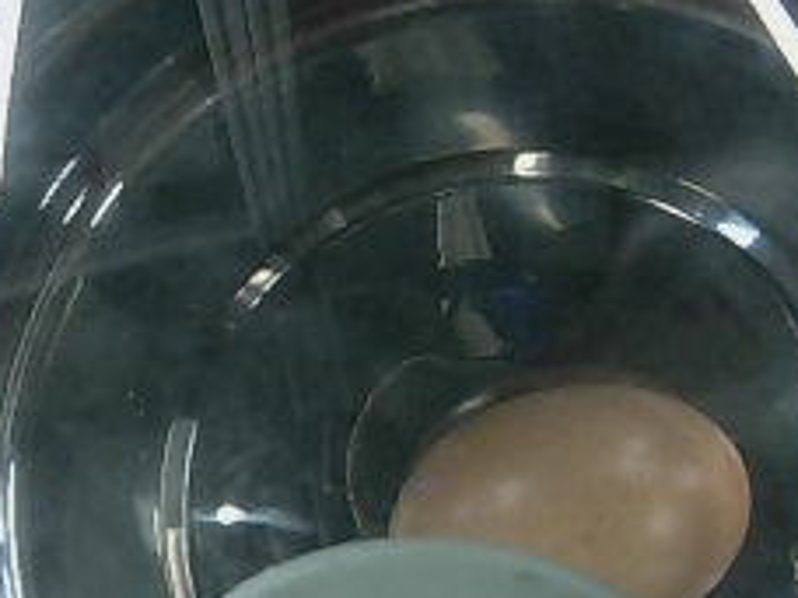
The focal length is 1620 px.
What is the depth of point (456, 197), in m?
0.281
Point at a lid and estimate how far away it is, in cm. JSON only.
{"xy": [278, 96], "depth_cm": 25.8}
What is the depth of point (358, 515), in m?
0.293
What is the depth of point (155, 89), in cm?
24.8
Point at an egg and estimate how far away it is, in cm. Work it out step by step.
Position in the image: (614, 480)
Endpoints: (442, 436), (746, 531)
Size in pixels = sqrt((746 - 442)**2 + (531 - 436)**2) = 318 px
Physical size ~ 5.3 cm
Depth = focal length * physical size / size in pixels = 1620 * 5.3 / 318 = 27.0 cm
